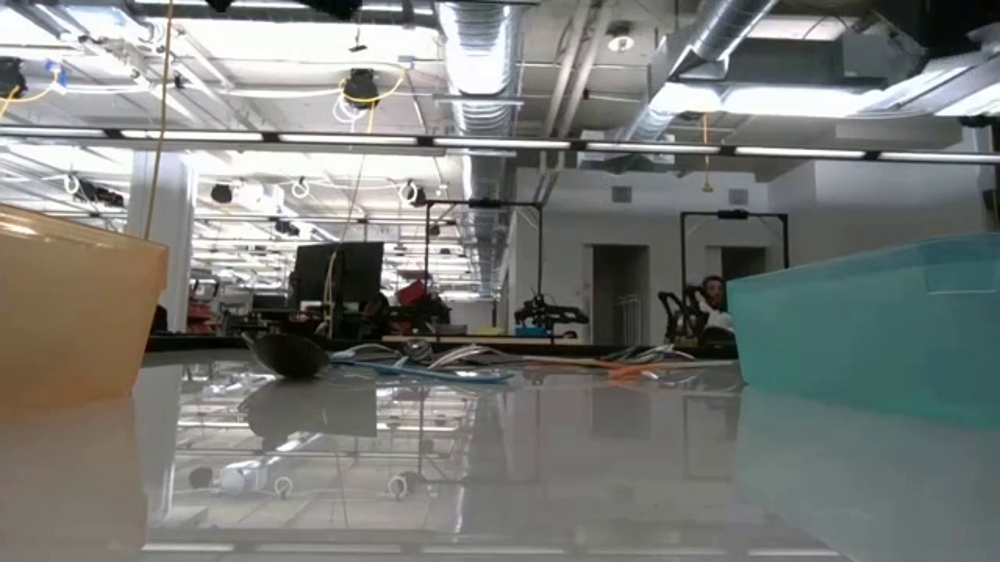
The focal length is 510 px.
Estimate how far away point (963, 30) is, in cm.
18.5
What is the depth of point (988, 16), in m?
0.183
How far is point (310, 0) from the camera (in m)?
0.402
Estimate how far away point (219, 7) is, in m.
0.422
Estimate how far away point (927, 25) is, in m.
0.181
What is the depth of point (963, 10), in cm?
18.1
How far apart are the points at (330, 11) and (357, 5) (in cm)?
2.5
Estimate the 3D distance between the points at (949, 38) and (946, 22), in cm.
0.6
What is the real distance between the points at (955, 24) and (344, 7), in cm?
39.7
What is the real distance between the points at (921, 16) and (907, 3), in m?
0.008
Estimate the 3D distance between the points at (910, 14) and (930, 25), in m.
0.008
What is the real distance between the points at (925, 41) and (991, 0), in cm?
2.2
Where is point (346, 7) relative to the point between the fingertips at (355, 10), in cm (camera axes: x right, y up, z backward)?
-0.8, 0.3, -0.2
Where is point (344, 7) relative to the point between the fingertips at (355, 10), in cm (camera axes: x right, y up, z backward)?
-0.9, 0.3, -0.1
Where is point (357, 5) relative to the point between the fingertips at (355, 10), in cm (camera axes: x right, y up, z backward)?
0.4, -0.2, 1.1
